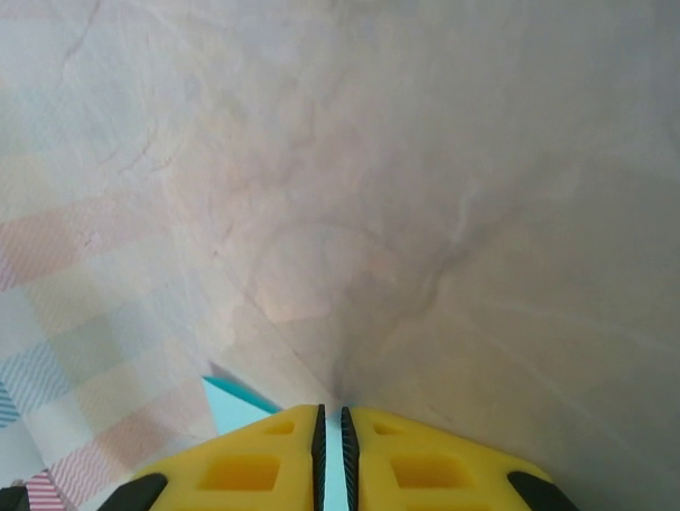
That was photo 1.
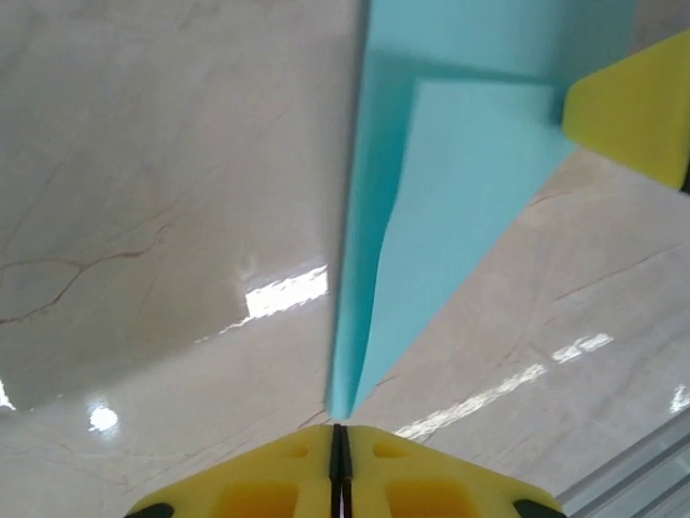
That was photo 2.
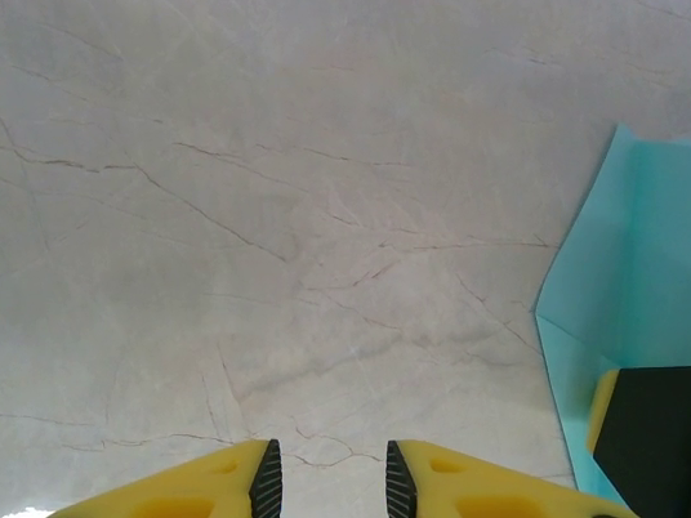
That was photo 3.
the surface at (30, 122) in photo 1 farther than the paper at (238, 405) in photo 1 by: 1.0 in
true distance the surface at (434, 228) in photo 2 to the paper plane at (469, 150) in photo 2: 0.9 in
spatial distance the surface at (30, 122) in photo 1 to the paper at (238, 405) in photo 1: 4.7 in
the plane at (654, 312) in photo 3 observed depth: 9.0 in
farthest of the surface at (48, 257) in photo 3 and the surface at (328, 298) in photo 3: The surface at (328, 298) in photo 3
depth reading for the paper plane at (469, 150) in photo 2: 5.5 in
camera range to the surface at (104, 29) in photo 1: 3.8 in
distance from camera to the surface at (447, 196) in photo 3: 8.2 in
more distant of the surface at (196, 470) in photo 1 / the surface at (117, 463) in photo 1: The surface at (117, 463) in photo 1
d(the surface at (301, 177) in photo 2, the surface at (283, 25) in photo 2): 1.3 in
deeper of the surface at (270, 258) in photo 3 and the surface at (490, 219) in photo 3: The surface at (490, 219) in photo 3
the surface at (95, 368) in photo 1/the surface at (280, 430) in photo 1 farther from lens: The surface at (95, 368) in photo 1
